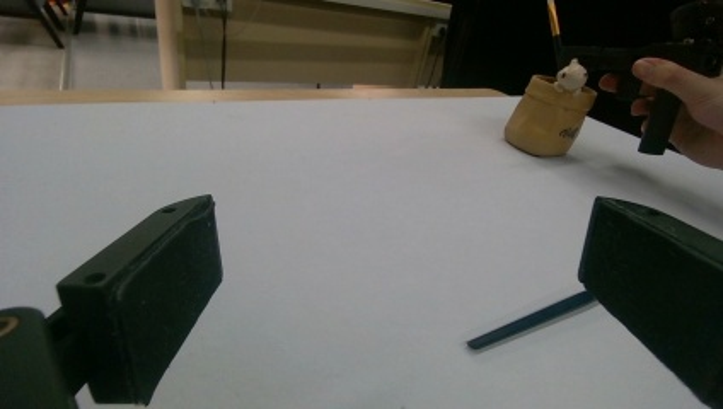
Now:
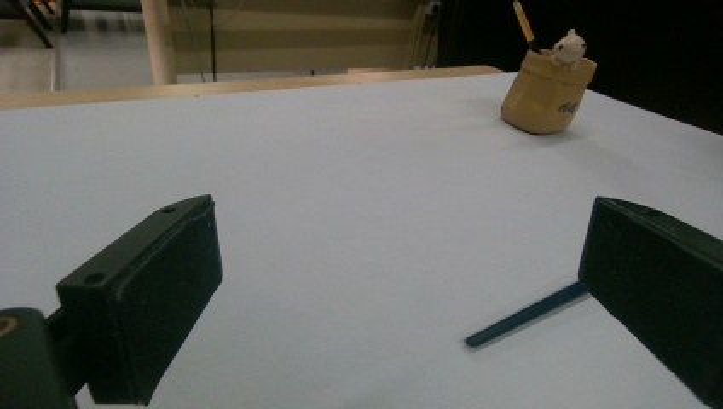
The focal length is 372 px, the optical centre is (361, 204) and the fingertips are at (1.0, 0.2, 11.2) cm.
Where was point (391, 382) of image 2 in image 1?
[396, 379]
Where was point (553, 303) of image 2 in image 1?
[554, 312]
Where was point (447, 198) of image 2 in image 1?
[451, 212]
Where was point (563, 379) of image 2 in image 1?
[562, 382]
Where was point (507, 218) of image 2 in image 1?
[509, 233]
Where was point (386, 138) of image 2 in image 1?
[392, 152]
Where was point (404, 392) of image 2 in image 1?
[409, 389]
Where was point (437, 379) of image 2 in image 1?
[440, 377]
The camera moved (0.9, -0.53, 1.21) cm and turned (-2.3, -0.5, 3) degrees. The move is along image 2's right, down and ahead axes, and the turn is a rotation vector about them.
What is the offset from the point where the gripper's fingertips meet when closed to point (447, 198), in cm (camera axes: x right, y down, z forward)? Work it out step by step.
Match in image 1: (451, 212)
Lens distortion: small
Corrected for the turn = (451, 212) rotated by (2.3, 0.5, -3) degrees = (454, 192)
Disparity in x = 454 - 447 = 7 px, too small to triangulate
Depth: about 27.9 cm
Right of the camera = (x - centre x) * depth / focal length = (447 - 361) * 27.9 / 372 = 6.5 cm
Down from the camera = (y - centre y) * depth / focal length = (198 - 204) * 27.9 / 372 = -0.4 cm
Offset = (right, down, depth) - fingertips = (6.5, -0.4, 27.9) - (1.0, 0.2, 11.2) = (5.5, -0.6, 16.7) cm
Between the fingers? no
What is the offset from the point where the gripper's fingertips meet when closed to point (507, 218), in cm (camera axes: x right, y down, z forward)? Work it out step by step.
Match in image 1: (509, 233)
Lens distortion: small
Corrected for the turn = (509, 233) rotated by (2.3, 0.5, -3) degrees = (513, 210)
Disparity in y = 210 - 218 = -8 px, too small to triangulate
Depth: about 26.7 cm
Right of the camera = (x - centre x) * depth / focal length = (507 - 361) * 26.7 / 372 = 10.5 cm
Down from the camera = (y - centre y) * depth / focal length = (218 - 204) * 26.7 / 372 = 1.0 cm
Offset = (right, down, depth) - fingertips = (10.5, 1.0, 26.7) - (1.0, 0.2, 11.2) = (9.5, 0.8, 15.5) cm
Between the fingers? no
